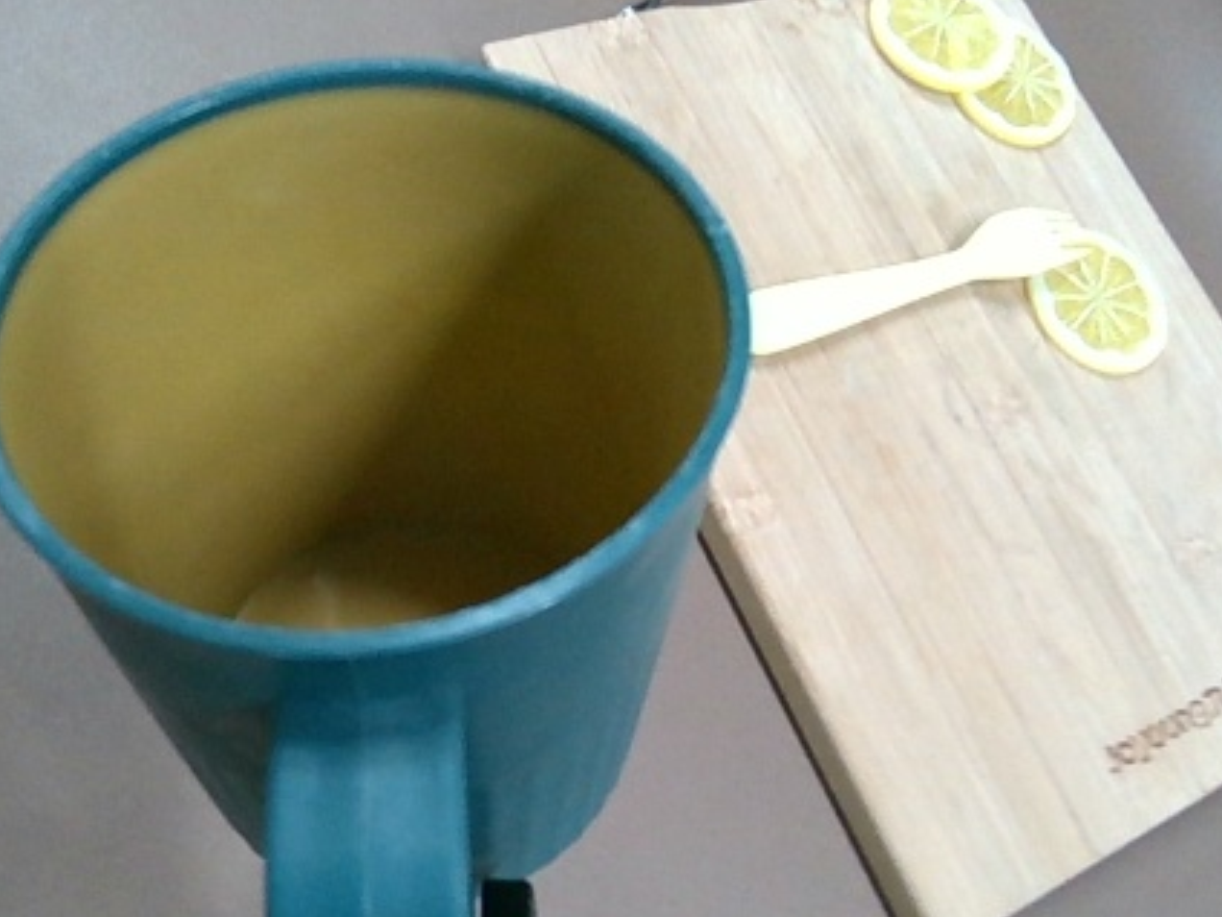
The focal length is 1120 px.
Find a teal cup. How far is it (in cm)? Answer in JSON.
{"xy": [353, 370], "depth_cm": 17.3}
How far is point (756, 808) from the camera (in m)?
0.337
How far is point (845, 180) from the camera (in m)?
0.401
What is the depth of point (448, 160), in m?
0.142
